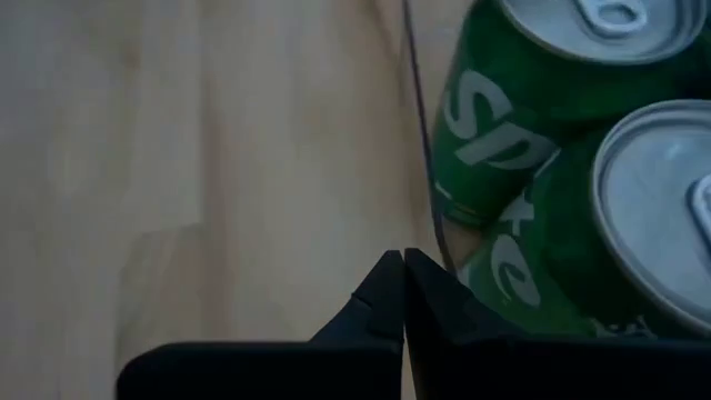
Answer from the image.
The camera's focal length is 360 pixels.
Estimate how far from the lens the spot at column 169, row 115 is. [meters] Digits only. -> 0.244
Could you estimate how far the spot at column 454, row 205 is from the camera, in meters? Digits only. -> 0.190
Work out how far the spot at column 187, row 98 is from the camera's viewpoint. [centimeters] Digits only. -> 24.9
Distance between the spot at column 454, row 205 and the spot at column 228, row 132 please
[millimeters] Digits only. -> 151
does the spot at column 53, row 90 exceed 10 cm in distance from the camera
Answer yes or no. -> Yes.
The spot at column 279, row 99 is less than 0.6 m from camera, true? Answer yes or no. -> Yes.
